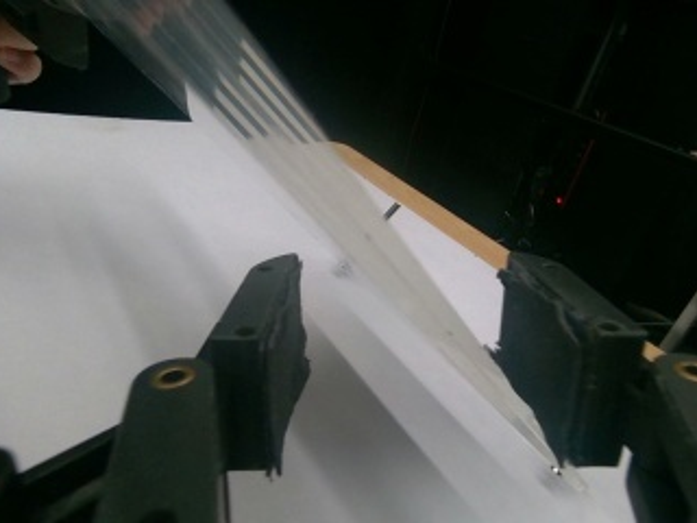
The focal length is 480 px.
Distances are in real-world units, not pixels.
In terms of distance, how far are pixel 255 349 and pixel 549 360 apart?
5.1cm

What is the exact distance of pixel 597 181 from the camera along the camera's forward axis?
1.847 metres

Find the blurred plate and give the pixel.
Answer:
(358, 208)

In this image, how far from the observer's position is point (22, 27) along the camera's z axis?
0.647ft

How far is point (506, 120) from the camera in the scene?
1.566 m

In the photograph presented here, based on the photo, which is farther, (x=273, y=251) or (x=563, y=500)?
(x=273, y=251)

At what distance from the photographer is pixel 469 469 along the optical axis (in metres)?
0.250

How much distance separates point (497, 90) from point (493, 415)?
121.5 cm

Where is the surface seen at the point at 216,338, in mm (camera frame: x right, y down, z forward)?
(-19, 11, 70)

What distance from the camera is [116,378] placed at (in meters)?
0.252

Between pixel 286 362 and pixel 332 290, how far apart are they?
290mm

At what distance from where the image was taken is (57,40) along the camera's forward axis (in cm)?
19.3

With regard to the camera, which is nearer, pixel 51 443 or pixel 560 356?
pixel 560 356

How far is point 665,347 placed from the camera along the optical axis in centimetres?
152.1

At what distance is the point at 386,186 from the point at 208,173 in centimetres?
25.4

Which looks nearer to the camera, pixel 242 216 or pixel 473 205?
pixel 242 216

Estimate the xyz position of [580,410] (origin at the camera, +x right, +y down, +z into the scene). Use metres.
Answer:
(0.037, 0.024, 0.074)

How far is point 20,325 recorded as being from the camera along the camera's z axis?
26.8 centimetres
